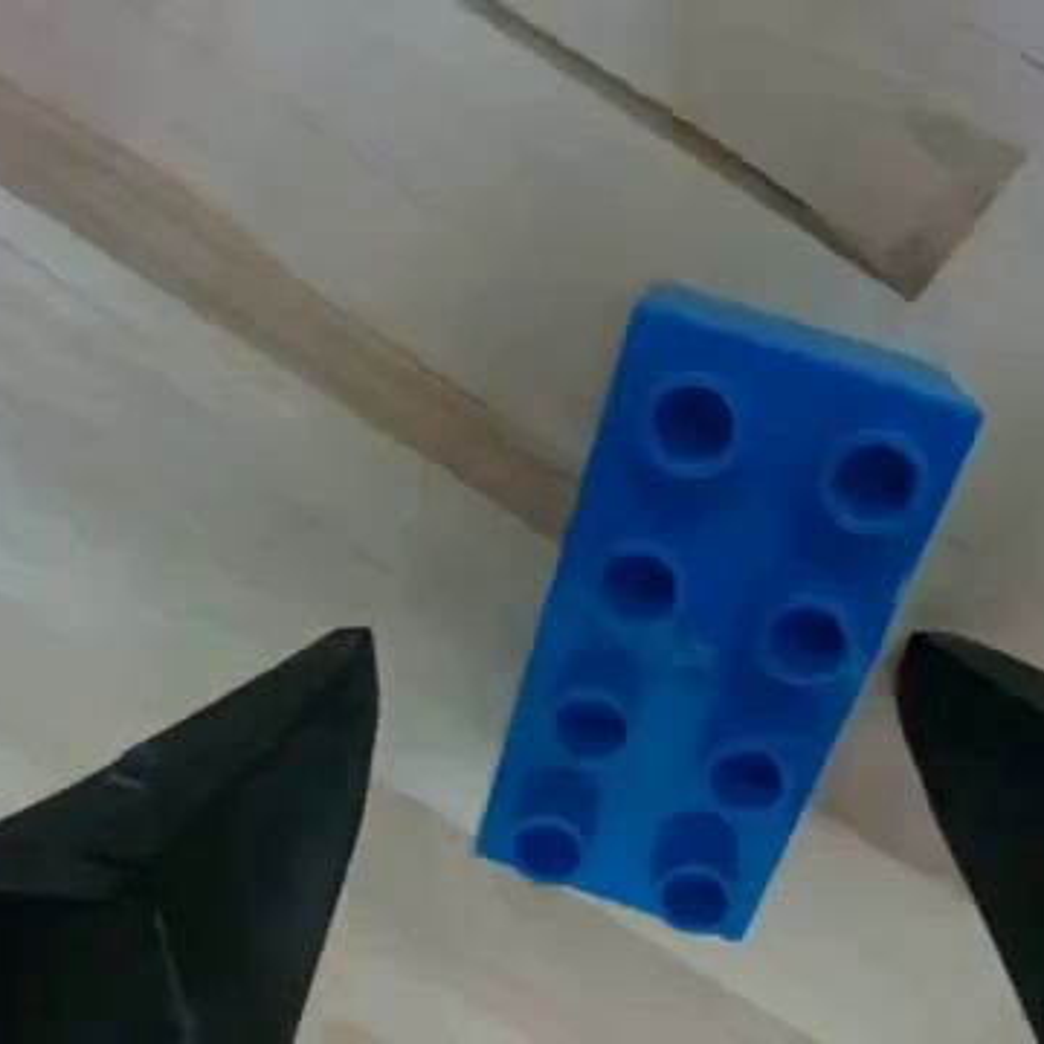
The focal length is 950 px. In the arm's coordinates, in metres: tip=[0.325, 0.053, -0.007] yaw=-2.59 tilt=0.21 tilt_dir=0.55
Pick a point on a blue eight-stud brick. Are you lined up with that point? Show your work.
Blue eight-stud brick: pixel (732, 653)
Going straight down, the gripper lands at: (667, 674)
Gap right in the picture ≈ 0.008 m
Gap up in the picture ≈ 0.013 m
Picture right, in the arm's axes = (cos(yaw), sin(yaw)) = (cos(-2.59), sin(-2.59)) = (-0.852, -0.524)
Picture up, in the arm's axes = (-sin(yaw), cos(yaw)) = (0.524, -0.852)
Move = gap right × picture right + gap up × picture up = 0.008 × (-0.852, -0.524) + 0.013 × (0.524, -0.852) = (0.000, -0.015) m
New position = tip + move = (0.325, 0.053) + (0.000, -0.015) = (0.325, 0.038) m
Length of the move = √(0.000² + (-0.015)²) = 0.015 m
Lined up (within 0.02 m)? 0.015 < 0.02, so yes
